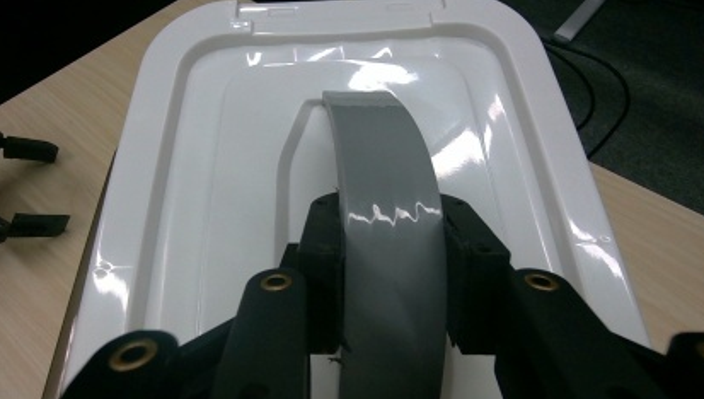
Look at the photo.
Is pixel x=34, y=113 at a shallower depth than pixel x=623, y=40? Return JSON.
=> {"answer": true}
What depth would a depth sensor at the camera report for pixel x=57, y=205? Give it in inches. A rough figure will do. Return JSON.
=> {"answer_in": 15}
So how far away from us is pixel x=111, y=63 in this picture? Give it in inches. A rough figure will do. Return JSON.
=> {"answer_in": 19}
